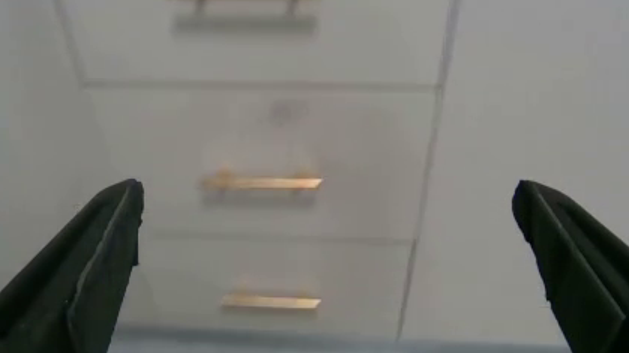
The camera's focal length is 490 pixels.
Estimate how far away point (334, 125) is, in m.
0.553
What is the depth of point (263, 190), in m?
0.607
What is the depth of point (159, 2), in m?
0.490
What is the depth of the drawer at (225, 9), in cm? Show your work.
Actual size ≈ 38.4 cm
Opposite edges: (65, 9), (446, 9)
Apparent size = 446 − 65 = 381 px
Distance = focal length × actual size ÷ apparent size = 490 × 38.4 ÷ 381 = 49.4 cm
